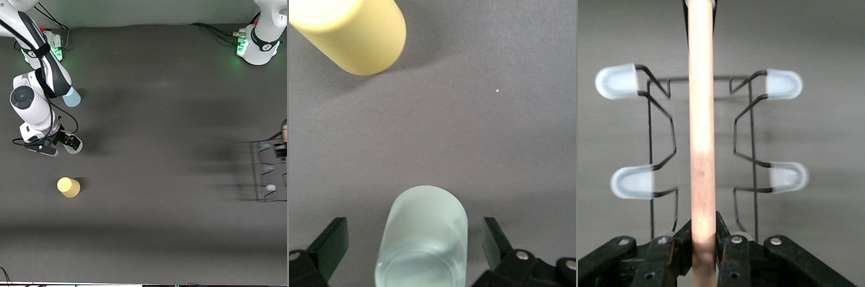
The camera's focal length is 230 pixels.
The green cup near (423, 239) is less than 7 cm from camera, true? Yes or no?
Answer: No
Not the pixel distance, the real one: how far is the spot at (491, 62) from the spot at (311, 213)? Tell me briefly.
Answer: Estimated: 22.0 cm.
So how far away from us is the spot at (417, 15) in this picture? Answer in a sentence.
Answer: The spot at (417, 15) sits about 20.5 cm away.
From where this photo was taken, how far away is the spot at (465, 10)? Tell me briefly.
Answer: About 20.3 cm from the camera.
